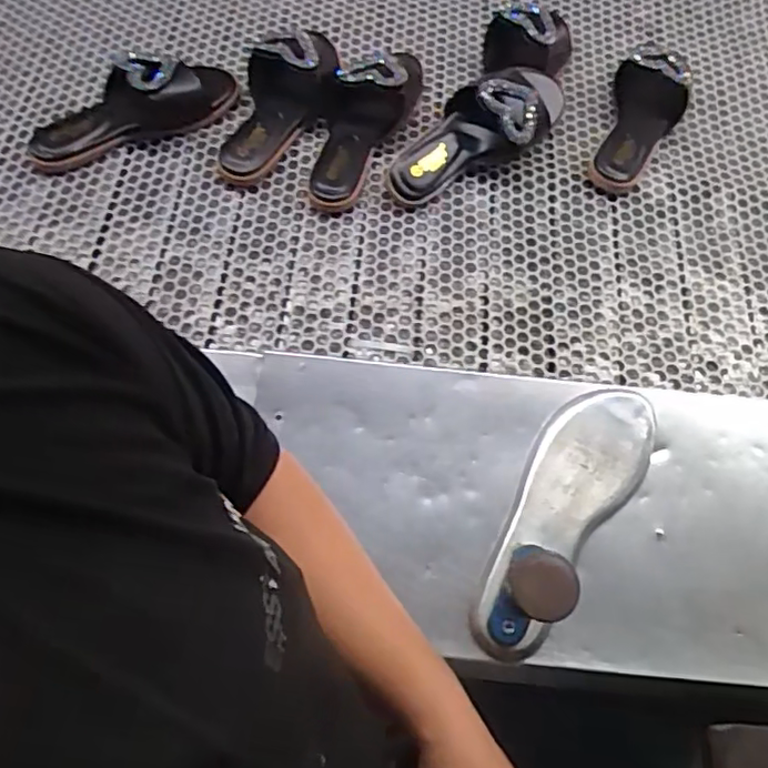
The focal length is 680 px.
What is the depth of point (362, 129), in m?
0.726
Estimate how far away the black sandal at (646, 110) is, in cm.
78.3
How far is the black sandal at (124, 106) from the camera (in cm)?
73.9
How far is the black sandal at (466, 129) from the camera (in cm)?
74.4
